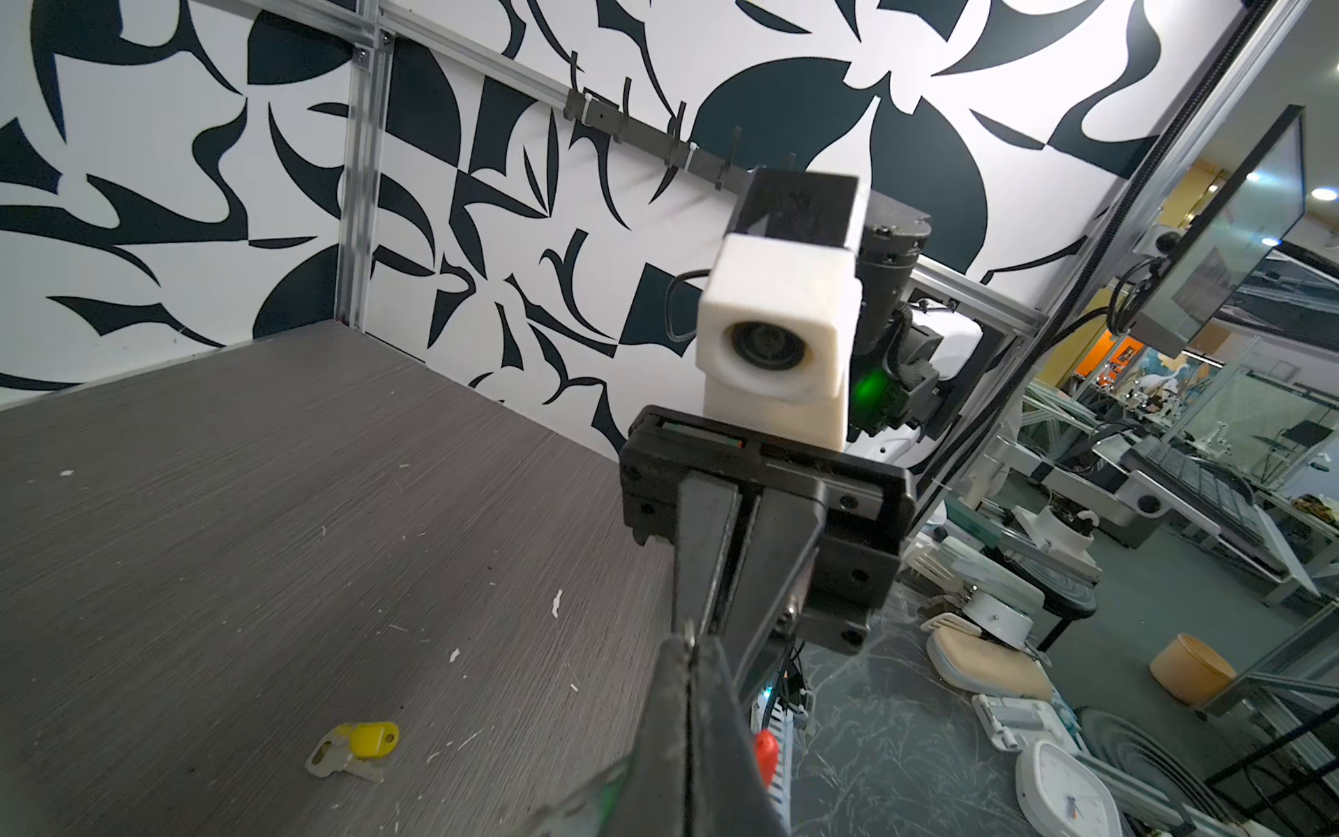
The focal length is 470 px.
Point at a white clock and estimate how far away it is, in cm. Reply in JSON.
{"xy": [1067, 803], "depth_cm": 51.5}
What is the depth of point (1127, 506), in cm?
65.6
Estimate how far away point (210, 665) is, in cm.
35.6
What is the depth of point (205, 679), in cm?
34.9
